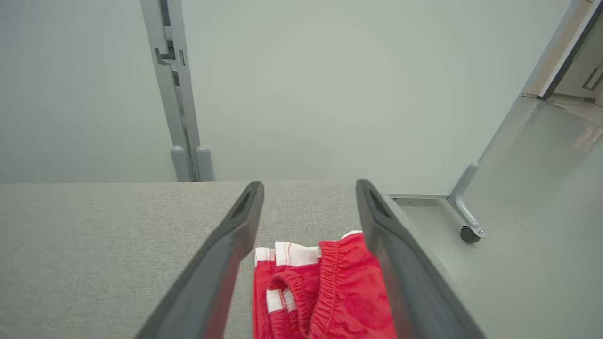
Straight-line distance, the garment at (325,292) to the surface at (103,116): 71.4 cm.
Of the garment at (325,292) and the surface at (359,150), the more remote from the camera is the surface at (359,150).
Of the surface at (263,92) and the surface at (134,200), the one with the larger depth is the surface at (263,92).
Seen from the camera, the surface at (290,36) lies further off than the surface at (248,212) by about 48.7 cm.
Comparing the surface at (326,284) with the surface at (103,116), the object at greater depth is the surface at (103,116).
